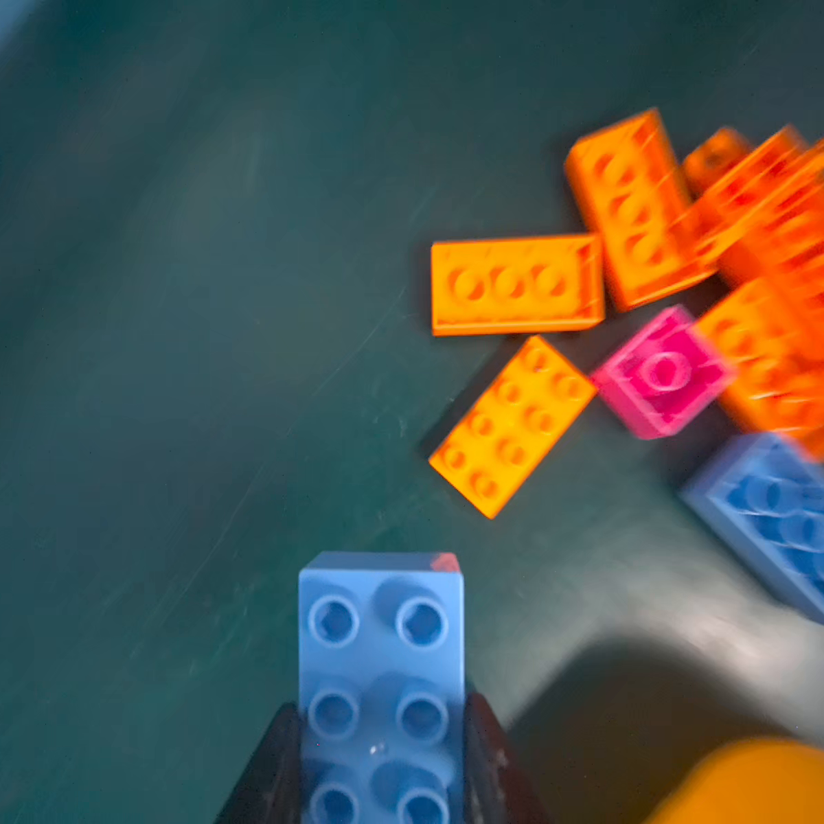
If a radar at the camera scanned the scene, which of the orange brick at pixel x=525, y=284 or the blue brick at pixel x=379, y=605 would give the shorter echo delay? -> The blue brick
If I drag the magenta brick at pixel x=658, y=382 straight toward the orange brick at pixel x=525, y=284, which way does it move in the image, right or left? -> Left
Spin the picture half a turn in its own plane. Which side of the magenta brick at pixel x=658, y=382 is the orange brick at pixel x=525, y=284 on then, right or left? -> Right
Considering only the blue brick at pixel x=379, y=605 and the orange brick at pixel x=525, y=284, is the orange brick at pixel x=525, y=284 in the foreground or the background? -> The background
